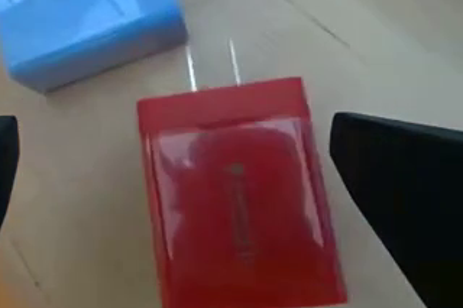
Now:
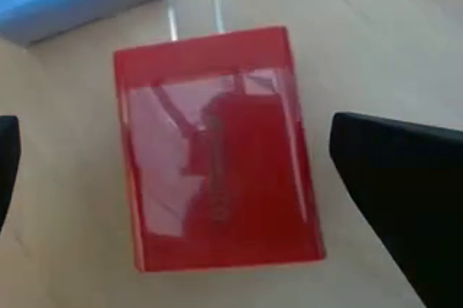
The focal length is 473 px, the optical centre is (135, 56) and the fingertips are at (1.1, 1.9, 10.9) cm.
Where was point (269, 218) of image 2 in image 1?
[292, 261]
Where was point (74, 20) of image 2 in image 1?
[93, 69]
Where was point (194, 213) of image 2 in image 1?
[218, 256]
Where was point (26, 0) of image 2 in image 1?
[49, 51]
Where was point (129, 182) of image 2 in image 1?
[154, 226]
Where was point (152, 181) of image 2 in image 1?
[177, 225]
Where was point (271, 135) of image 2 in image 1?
[290, 179]
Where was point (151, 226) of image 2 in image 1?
[176, 270]
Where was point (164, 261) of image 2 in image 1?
[190, 305]
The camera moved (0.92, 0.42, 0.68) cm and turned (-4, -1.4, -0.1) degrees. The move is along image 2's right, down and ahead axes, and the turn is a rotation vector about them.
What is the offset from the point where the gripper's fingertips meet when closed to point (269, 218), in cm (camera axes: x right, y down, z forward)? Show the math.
Match in image 1: (292, 261)
Lens distortion: small
With the camera's turn undone = (292, 261) rotated by (4, 1.4, 0.1) degrees = (300, 225)
Parallax in x = 300 - 269 = 31 px
Pixels from centre = 300 - 135 = 165 px
Depth = (focal length × move right - pixels from centre × move ahead) / parallax = (473 × 0.92 - 165 × 0.68) / 31 = (435.16 - 112.2) / 31 = 322.96 / 31 = 10.4 cm
Right of the camera = (x - centre x) × depth / focal length = (269 - 135) × 10.4 / 473 = 2.9 cm
Down from the camera = (y - centre y) × depth / focal length = (218 - 56) × 10.4 / 473 = 3.6 cm
From the fingertips = (right, down, depth) - fingertips = (2.9, 3.6, 10.4) - (1.1, 1.9, 10.9) = (1.8, 1.7, -0.5) cm
Between the fingers? maybe
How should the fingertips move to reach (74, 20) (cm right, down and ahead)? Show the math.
Match in image 1: (93, 69)
Lens distortion: small
With the camera's turn undone = (93, 69) rotated by (4, 1.4, 0.1) degrees = (105, 36)
Parallax in x = 105 - 74 = 31 px
Pixels from centre = 105 - 135 = -30 px
Depth = (focal length × move right - pixels from centre × move ahead) / parallax = (473 × 0.92 - (-30) × 0.68) / 31 = (435.16 - (-20.4)) / 31 = 455.56 / 31 = 14.7 cm
Right of the camera = (x - centre x) × depth / focal length = (74 - 135) × 14.7 / 473 = -1.9 cm
Down from the camera = (y - centre y) × depth / focal length = (20 - 56) × 14.7 / 473 = -1.1 cm
From the fingertips = (right, down, depth) - fingertips = (-1.9, -1.1, 14.7) - (1.1, 1.9, 10.9) = (-3.0, -3.0, 3.8) cm
Between the fingers? no
